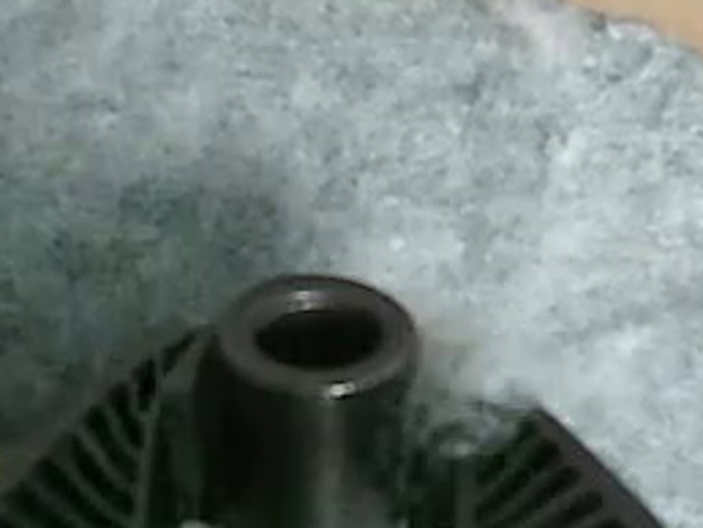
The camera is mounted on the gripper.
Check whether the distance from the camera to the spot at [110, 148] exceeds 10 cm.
yes
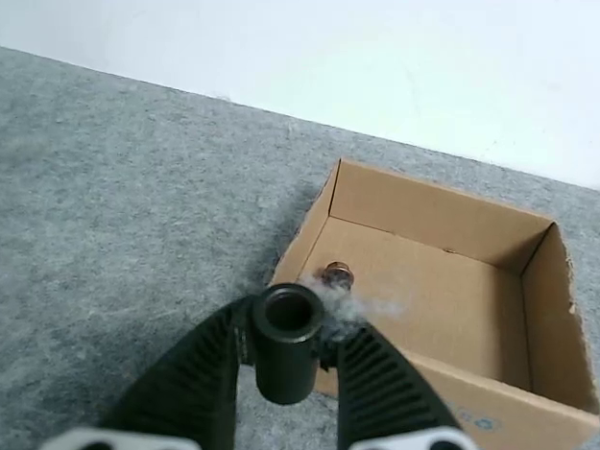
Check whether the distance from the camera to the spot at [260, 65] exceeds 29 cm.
yes
